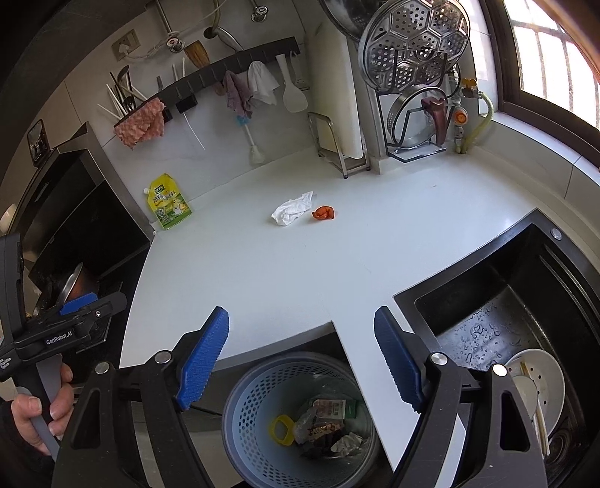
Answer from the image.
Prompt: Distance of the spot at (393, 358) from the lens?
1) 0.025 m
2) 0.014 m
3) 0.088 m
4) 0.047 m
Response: 3) 0.088 m

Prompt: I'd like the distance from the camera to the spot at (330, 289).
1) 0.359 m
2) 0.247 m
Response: 1) 0.359 m

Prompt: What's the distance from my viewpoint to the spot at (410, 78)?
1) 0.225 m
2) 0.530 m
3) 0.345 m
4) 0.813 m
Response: 3) 0.345 m

